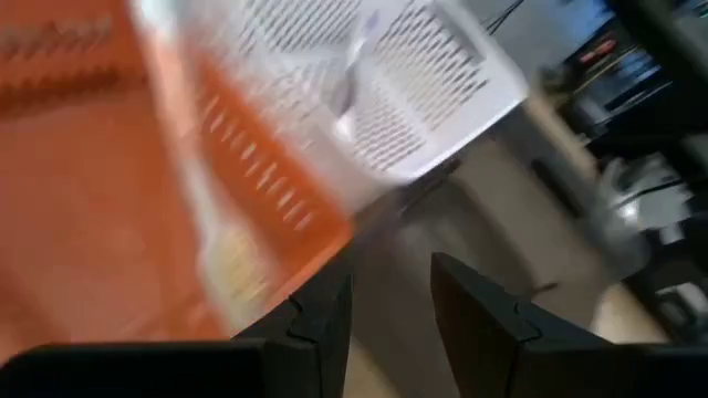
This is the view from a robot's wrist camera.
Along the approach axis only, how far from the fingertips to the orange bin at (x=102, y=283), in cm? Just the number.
2.9
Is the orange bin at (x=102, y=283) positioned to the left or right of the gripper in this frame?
left
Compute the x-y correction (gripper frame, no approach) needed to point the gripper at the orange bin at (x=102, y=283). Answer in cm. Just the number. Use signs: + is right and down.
(-11.5, 2.6)
